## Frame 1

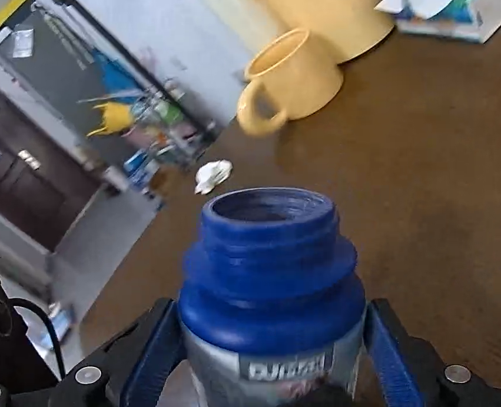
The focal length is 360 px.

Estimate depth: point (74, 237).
Roughly 3.79 meters from the viewpoint.

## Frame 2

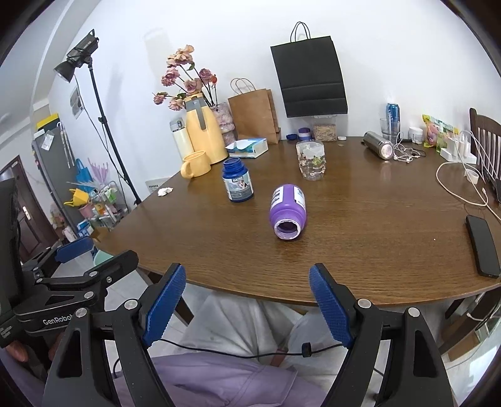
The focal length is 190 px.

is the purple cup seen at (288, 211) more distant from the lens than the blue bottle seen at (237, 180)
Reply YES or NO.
NO.

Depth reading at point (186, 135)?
The camera is 0.68 meters from point (186, 135).

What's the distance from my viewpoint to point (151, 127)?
1.08 meters or so.

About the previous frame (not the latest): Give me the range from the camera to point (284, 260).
Looks like 0.09 meters.

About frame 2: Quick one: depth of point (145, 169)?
The camera is 1.34 meters from point (145, 169).

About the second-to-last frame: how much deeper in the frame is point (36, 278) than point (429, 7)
Point (36, 278) is 2.97 meters farther back.

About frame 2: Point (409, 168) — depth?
That's 0.40 meters.

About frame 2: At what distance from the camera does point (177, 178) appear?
I'd estimate 0.73 meters.

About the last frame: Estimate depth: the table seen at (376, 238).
Its depth is about 0.26 meters.

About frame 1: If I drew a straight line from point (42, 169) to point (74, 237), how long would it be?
roughly 0.86 meters

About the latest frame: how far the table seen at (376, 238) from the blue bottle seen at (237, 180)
Roughly 0.30 meters.

